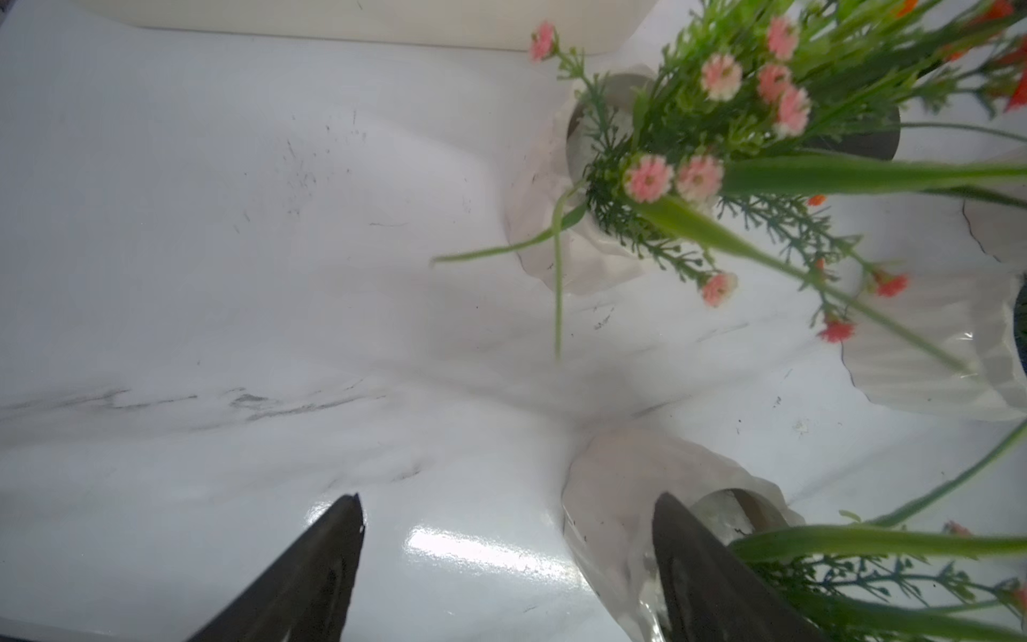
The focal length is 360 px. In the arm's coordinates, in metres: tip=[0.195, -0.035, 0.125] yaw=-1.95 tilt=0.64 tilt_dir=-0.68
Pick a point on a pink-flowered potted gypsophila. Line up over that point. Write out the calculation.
Pink-flowered potted gypsophila: pixel (779, 76)
Going straight down, the gripper lands at: (466, 436)
Offset right in the image ≈ 0.064 m
Offset up in the image ≈ 0.105 m
Image right, in the arm's axes = (cos(yaw), sin(yaw)) = (cos(-1.95), sin(-1.95)) = (-0.370, -0.929)
Image up, in the arm's axes = (-sin(yaw), cos(yaw)) = (0.929, -0.370)
Move = offset right × image right + offset up × image up = 0.064 × (-0.370, -0.929) + 0.105 × (0.929, -0.370) = (0.074, -0.098) m
Target = tip + move = (0.195, -0.035) + (0.074, -0.098) = (0.269, -0.133) m
Distance to move = √(0.074² + (-0.098)²) = 0.123 m
Lined up to begin with (within 0.02 m)? 0.123 ≥ 0.02, so no
